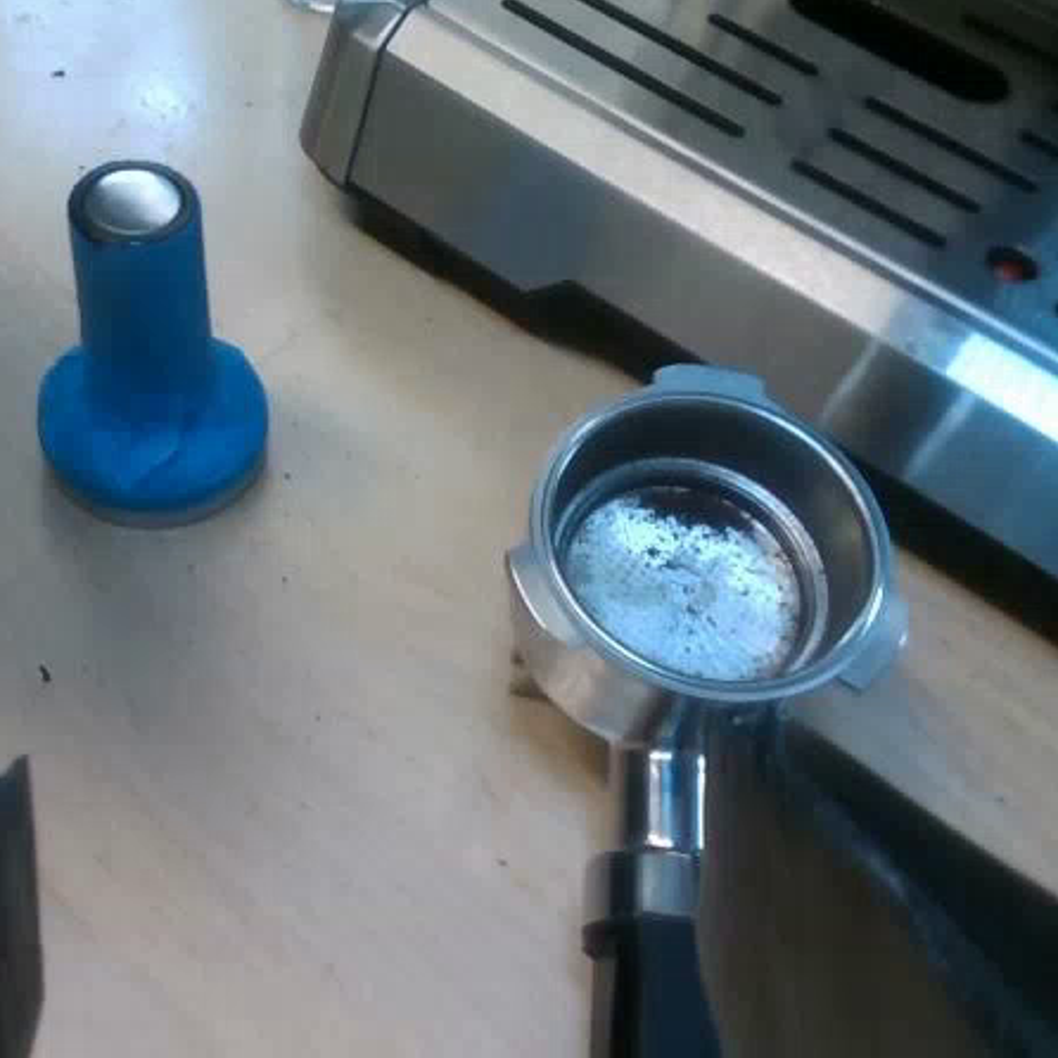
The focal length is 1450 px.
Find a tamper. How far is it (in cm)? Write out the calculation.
Pixel: (150, 359)
Edges: (153, 164), (153, 518)
Apparent size = 518 - 164 = 354 px
Physical size: about 7.3 cm
Depth = focal length * physical size / apparent size = 1450 * 7.3 / 354 = 29.9 cm
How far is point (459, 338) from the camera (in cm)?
35.2
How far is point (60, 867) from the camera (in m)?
0.27
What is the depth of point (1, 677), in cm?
28.9
